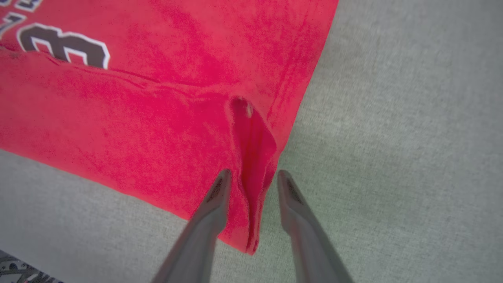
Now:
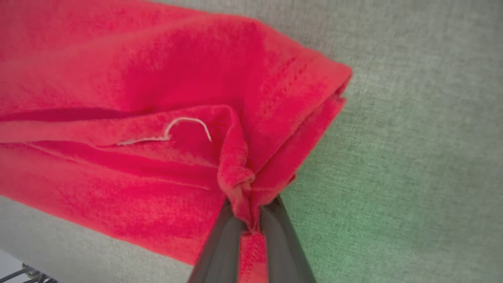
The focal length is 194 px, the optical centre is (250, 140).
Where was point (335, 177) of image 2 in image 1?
[307, 153]
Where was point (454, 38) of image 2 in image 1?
[380, 73]
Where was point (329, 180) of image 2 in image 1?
[303, 155]
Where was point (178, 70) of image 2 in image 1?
[212, 69]
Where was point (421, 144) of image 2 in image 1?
[361, 134]
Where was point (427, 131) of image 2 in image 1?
[365, 127]
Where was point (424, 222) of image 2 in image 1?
[366, 189]
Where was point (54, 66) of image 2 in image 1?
[115, 52]
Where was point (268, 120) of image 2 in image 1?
[269, 106]
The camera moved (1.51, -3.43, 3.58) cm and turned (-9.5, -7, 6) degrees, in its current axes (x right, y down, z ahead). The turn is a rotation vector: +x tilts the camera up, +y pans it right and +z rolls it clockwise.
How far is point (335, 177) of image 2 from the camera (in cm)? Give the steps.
Same point in image 1: (307, 153)
Lens distortion: small
Without the rotation = (307, 153) rotated by (9.5, 7, -6) degrees = (334, 113)
Disparity in y = 113 - 177 = -64 px
Pixels from centre = 113 - 140 = -27 px
Depth = (focal length * move down - pixels from centre * move ahead) / disparity = (194 * (-3.43) - (-27) * 3.58) / (-64) = (-665.42 - (-96.66)) / (-64) = -568.76 / (-64) = 8.9 cm
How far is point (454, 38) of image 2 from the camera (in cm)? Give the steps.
Same point in image 1: (380, 73)
Lens distortion: too large to triangulate
Estimated depth ≈ 7.2 cm
